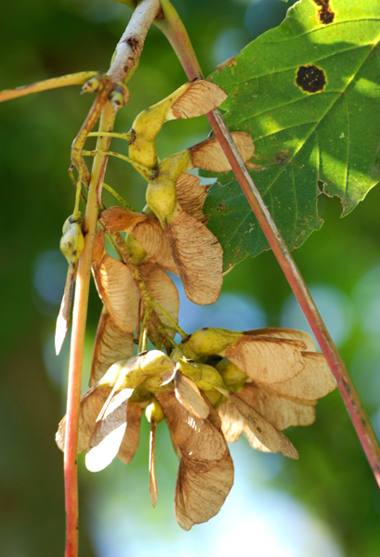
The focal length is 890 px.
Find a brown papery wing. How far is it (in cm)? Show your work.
Location: (196, 258)
Endpoints: (180, 210), (211, 303)
Size in pixels = √((211 - 180)² + (303 - 210)²) = 98 px
Physical size ≈ 2.4 cm
Depth = focal length · physical size / size in pixels = 890 · 2.4 / 98 = 21.8 cm
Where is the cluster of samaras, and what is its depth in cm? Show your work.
Location: (205, 358)
Endpoints: (150, 110), (209, 514)
Size in pixels = √((209 - 150)² + (514 - 110)²) = 408 px
Physical size ≈ 10.3 cm
Depth = focal length · physical size / size in pixels = 890 · 10.3 / 408 = 22.5 cm
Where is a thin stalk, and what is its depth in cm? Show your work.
Location: (134, 163)
Endpoints: (83, 150), (152, 173)
Size in pixels = √((152 - 83)² + (173 - 150)²) = 73 px
Physical size ≈ 1.8 cm
Depth = focal length · physical size / size in pixels = 890 · 1.8 / 73 = 21.9 cm
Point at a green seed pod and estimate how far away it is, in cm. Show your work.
Location: (210, 341)
Endpoints: (180, 345), (242, 335)
Size in pixels = √((242 - 180)² + (345 - 335)²) = 63 px
Physical size ≈ 1.6 cm
Depth = focal length · physical size / size in pixels = 890 · 1.6 / 63 = 22.6 cm
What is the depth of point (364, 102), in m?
0.254
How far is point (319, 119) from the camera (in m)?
0.254
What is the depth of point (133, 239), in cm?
23.7
